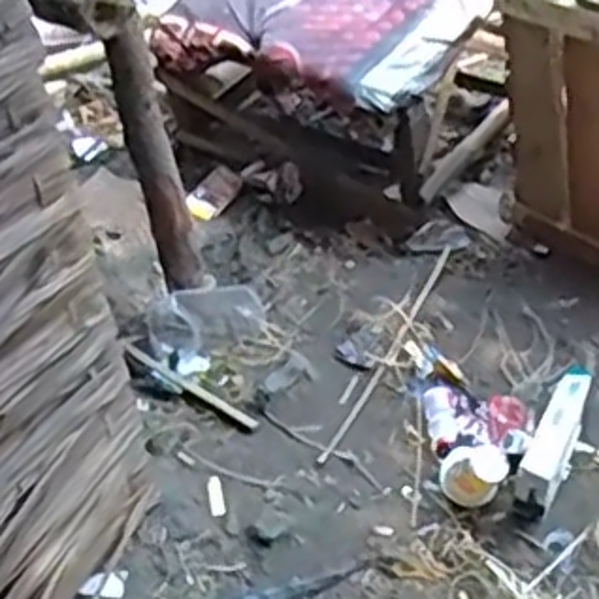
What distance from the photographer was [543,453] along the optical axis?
1.21 metres

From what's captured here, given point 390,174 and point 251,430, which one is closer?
point 251,430

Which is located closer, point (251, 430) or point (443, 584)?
point (443, 584)

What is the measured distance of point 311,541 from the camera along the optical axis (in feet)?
4.01

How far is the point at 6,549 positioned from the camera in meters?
1.01

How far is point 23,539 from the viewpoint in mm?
1028

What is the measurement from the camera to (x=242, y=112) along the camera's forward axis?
180.6cm

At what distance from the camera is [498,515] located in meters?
1.24

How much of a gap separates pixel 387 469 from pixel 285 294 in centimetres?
30.9

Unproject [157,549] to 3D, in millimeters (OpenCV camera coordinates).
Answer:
(-159, 280, 1174)

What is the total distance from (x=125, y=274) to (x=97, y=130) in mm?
407

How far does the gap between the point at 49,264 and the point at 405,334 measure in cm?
54.4

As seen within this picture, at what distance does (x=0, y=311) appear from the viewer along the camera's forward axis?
3.361 feet

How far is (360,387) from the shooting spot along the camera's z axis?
1381 mm

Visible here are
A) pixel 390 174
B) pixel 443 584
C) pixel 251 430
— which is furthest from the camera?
pixel 390 174

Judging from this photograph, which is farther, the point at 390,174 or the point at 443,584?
the point at 390,174

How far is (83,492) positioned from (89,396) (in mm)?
100

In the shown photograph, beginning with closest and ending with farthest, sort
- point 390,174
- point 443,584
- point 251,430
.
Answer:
point 443,584
point 251,430
point 390,174

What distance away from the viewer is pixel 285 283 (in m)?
1.50

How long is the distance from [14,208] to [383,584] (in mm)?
578

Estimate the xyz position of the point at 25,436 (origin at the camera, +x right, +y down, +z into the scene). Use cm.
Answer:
(-27.1, 13.6, 104.7)

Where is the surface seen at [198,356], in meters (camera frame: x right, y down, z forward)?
(-0.133, 0.077, 1.395)

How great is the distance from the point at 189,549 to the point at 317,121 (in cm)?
87.6
